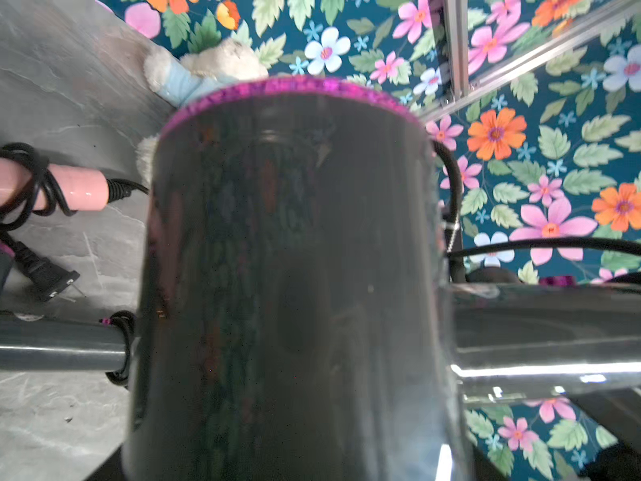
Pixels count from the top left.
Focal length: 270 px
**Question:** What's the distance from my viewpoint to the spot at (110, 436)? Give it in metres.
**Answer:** 0.207 m.

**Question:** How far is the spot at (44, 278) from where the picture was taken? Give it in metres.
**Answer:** 0.195 m.

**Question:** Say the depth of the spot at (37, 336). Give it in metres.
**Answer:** 0.160 m.

